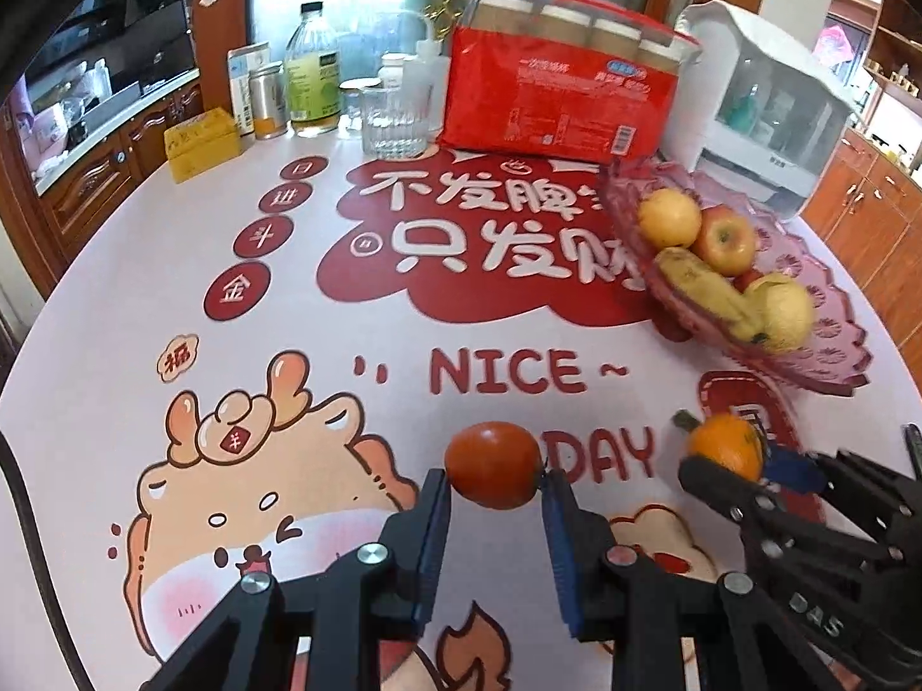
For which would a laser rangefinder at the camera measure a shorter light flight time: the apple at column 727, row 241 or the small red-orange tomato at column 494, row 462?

The small red-orange tomato.

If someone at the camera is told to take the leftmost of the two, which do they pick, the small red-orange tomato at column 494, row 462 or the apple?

The small red-orange tomato.

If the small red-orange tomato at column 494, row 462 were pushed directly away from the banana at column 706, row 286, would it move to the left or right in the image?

Left.

